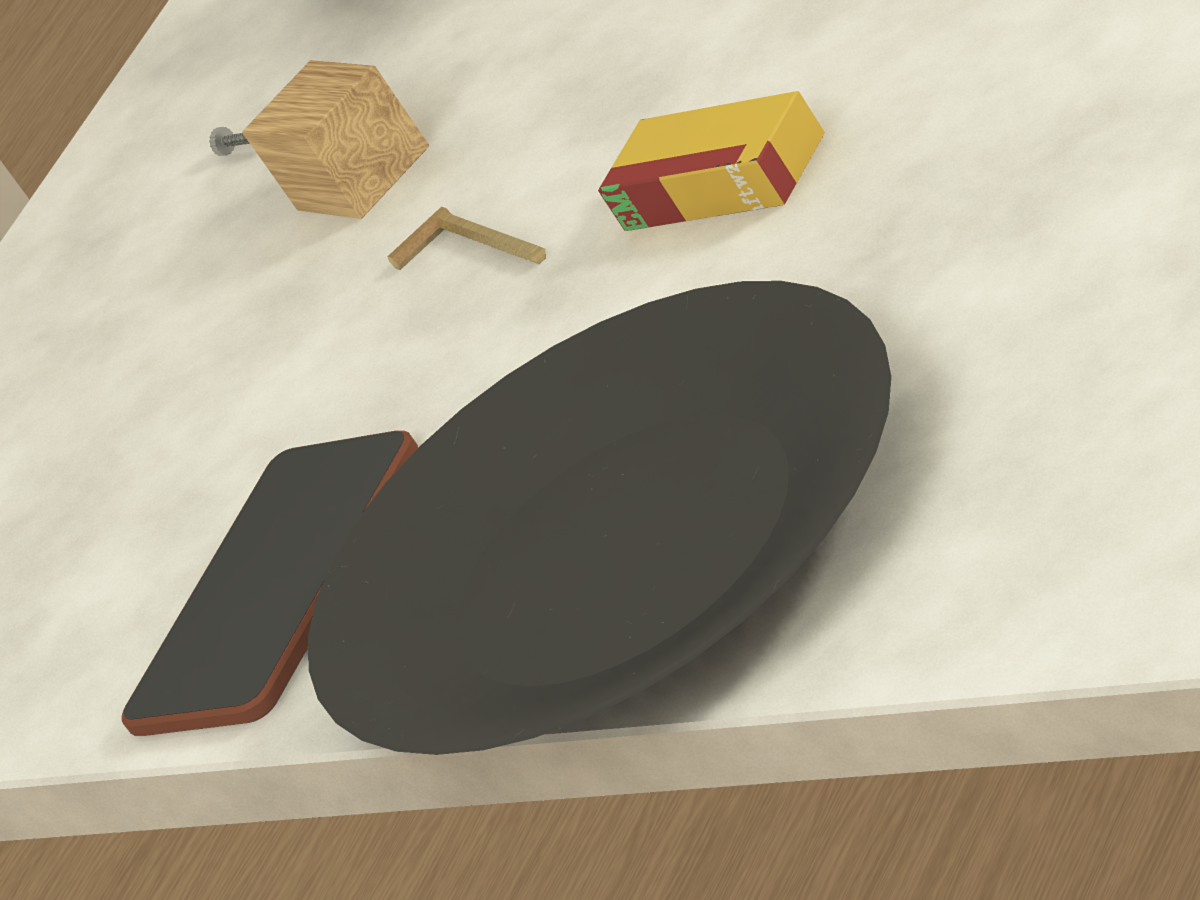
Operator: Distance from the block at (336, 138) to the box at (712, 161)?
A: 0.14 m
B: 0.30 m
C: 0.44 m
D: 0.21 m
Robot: D: 0.21 m
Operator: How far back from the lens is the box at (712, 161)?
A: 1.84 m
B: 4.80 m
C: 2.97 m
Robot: A: 1.84 m
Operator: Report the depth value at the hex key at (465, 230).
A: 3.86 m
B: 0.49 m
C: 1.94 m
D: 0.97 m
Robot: C: 1.94 m
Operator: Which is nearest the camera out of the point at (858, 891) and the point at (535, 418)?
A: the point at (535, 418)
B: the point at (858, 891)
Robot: A: the point at (535, 418)
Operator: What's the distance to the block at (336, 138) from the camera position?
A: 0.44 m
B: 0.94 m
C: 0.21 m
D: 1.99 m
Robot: D: 1.99 m
